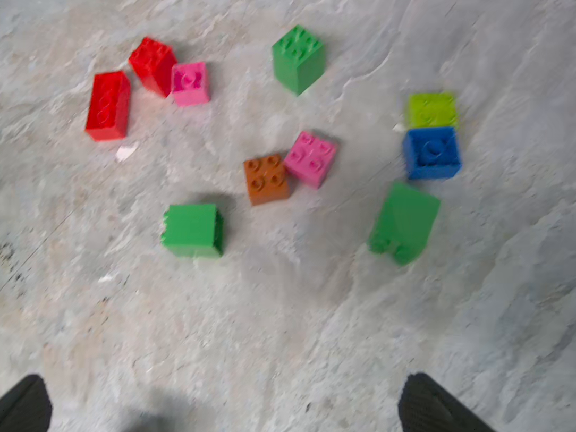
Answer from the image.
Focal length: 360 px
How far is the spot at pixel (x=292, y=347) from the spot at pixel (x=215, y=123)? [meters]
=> 0.196 m.
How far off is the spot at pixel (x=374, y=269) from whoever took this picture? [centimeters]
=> 29.2 cm.
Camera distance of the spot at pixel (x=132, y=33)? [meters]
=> 0.375 m.
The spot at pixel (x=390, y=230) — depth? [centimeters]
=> 26.9 cm.
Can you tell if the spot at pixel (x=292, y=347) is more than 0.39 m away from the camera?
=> No.
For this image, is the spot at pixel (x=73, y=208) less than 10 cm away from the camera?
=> No.
